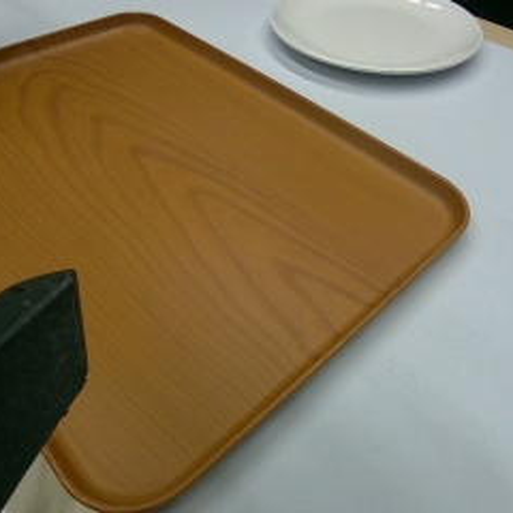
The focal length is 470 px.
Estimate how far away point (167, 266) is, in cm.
25.7
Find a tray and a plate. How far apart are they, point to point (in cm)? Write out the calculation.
Tray: at (97, 152), depth ≈ 31.9 cm
Plate: at (375, 37), depth ≈ 45.6 cm
Difference in the image plane ≈ 26.6 cm
Depth difference = 45.6 - 31.9 = 13.7 cm
Total distance = √(difference in the image plane² + depth difference²) = √(26.6² + 13.7²) = 29.9 cm
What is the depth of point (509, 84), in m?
0.405
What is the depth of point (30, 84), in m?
0.374
